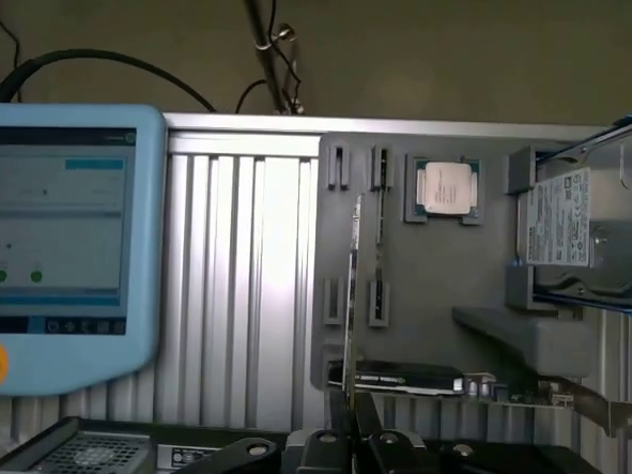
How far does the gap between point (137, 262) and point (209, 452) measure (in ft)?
0.53

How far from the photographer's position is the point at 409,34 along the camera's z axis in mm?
1266

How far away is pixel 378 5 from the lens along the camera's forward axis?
127.2 cm

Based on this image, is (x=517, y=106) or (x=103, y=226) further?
(x=517, y=106)

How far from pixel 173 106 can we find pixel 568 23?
47.76 inches

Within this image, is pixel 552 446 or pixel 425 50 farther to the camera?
pixel 425 50

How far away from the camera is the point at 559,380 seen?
0.28m

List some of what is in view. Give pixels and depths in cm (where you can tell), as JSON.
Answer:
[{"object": "grey parts tray", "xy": [422, 324], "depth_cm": 34.9}, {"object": "ram", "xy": [355, 292]}, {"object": "ribbed desk", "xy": [241, 281], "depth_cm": 36.3}, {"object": "CPU", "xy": [444, 188], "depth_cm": 34.2}, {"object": "teach pendant", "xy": [59, 239], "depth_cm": 32.8}, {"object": "hard drive", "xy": [589, 223], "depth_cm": 25.6}]

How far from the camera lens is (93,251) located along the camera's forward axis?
0.33 meters

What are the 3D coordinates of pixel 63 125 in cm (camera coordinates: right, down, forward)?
(-20.1, -8.9, 33.3)

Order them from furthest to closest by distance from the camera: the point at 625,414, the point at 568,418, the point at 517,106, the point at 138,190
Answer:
the point at 517,106 > the point at 568,418 > the point at 138,190 > the point at 625,414

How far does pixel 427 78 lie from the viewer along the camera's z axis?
125.6 centimetres

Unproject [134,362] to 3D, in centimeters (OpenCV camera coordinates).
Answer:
(-13.7, 9.4, 31.3)

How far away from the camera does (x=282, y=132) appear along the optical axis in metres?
0.37

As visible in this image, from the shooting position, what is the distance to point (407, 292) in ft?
1.15

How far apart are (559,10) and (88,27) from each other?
1.43 metres

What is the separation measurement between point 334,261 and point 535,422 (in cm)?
22.1

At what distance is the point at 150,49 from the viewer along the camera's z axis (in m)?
1.25
